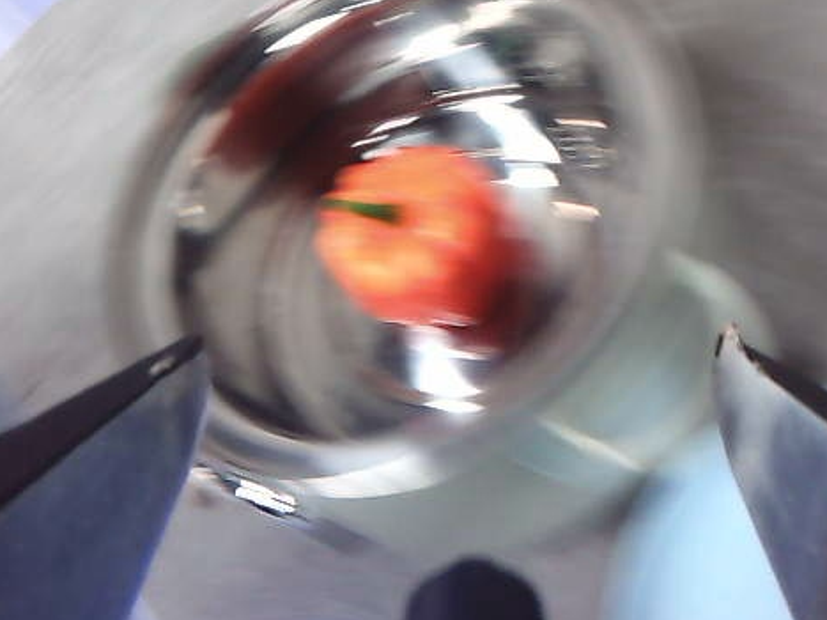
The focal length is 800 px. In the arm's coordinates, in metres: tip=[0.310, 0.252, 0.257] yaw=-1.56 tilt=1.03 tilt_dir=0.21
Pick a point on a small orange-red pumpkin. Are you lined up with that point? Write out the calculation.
Small orange-red pumpkin: at (415, 231)
Spot straight below the gripper: (638, 599)
Offset right in the image ~ -0.060 m
Offset up in the image ~ 0.119 m
Image right, in the arm's axes = (cos(yaw), sin(yaw)) = (cos(-1.56), sin(-1.56)) = (0.011, -1.000)
Image up, in the arm's axes = (-sin(yaw), cos(yaw)) = (1.000, 0.011)
Move = offset right * image right + offset up * image up = -0.060 * (0.011, -1.000) + 0.119 * (1.000, 0.011) = (0.118, 0.061) m
Target = tip + move = (0.310, 0.252) + (0.118, 0.061) = (0.428, 0.313) m
Distance to move = sqrt(0.118**2 + 0.061**2) = 0.133 m
Lined up (within 0.02 m)? 0.133 >= 0.02, so no
